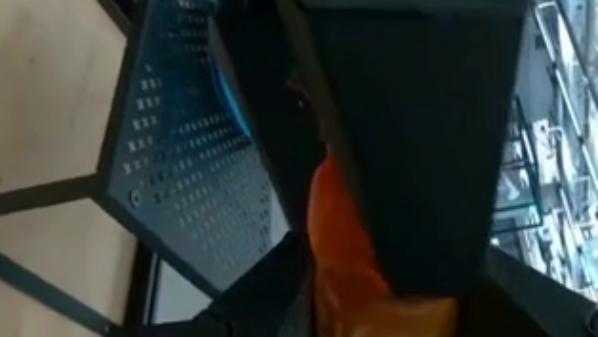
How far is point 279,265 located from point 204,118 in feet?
1.242

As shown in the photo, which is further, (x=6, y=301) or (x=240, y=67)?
(x=6, y=301)

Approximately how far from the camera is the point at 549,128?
469.6 cm

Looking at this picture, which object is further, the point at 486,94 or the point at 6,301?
the point at 6,301

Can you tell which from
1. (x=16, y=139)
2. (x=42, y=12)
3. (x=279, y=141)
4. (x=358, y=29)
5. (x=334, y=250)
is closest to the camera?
(x=358, y=29)

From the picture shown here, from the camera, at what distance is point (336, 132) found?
7.8 centimetres

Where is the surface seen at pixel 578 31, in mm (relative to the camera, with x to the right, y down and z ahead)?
(2136, -1049, 4580)

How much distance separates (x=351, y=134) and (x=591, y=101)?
493.6cm

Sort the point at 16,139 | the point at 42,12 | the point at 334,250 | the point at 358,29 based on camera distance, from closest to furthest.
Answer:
1. the point at 358,29
2. the point at 334,250
3. the point at 16,139
4. the point at 42,12

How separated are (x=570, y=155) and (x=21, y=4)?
15.545 ft

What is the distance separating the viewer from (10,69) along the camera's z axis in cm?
46.9

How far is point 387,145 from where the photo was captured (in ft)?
0.249

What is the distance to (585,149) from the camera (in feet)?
14.644

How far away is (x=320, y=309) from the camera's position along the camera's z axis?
0.308 feet

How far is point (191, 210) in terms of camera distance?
41.2 centimetres

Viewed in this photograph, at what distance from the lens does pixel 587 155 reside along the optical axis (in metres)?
4.449

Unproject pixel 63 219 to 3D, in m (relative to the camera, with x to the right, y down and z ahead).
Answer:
(-0.187, 0.041, 0.495)

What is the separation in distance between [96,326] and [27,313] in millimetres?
76

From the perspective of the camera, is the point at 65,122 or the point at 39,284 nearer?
the point at 39,284

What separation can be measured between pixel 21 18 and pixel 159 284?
0.256 meters

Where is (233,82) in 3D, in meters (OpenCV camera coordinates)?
(-0.016, -0.021, 0.147)

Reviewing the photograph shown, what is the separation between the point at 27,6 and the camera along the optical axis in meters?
0.501

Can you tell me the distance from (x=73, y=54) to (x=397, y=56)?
1.731ft
